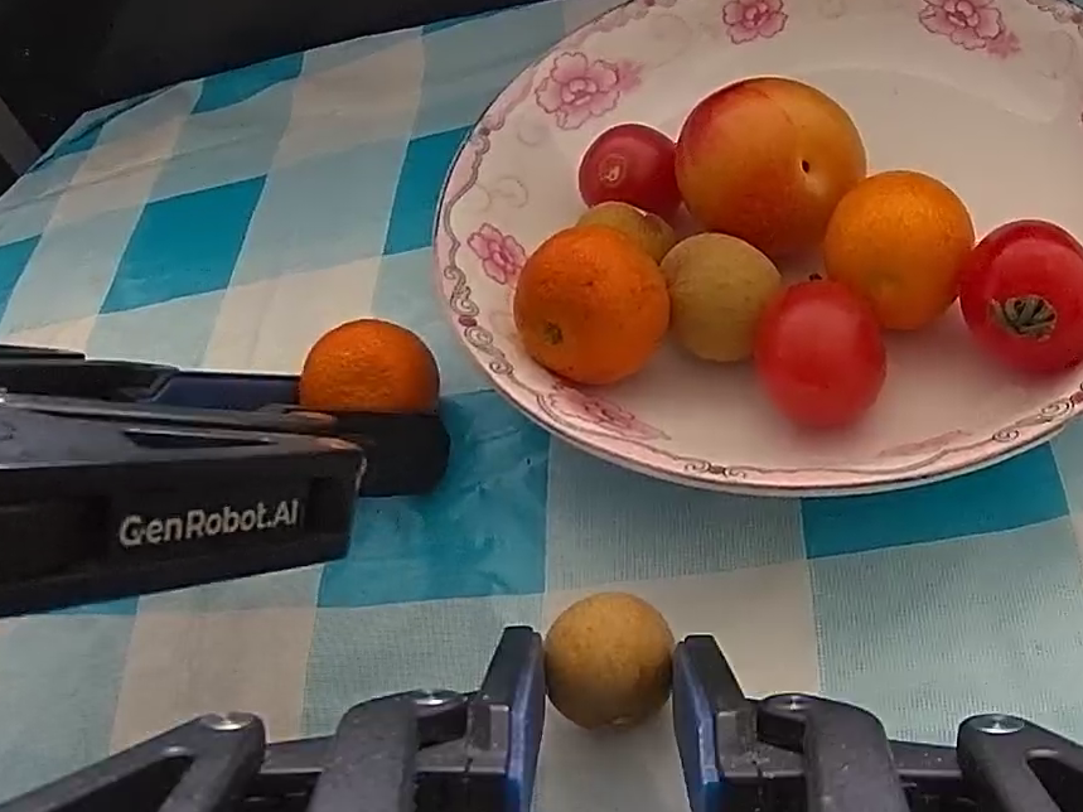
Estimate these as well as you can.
### To protect a centred gripper from the peach, on which side should a bumper pad go, left or right?
Right.

### Starting your eye at the peach in the image and moving it to the tangerine at (590,293), does your gaze move right or left?
Left.

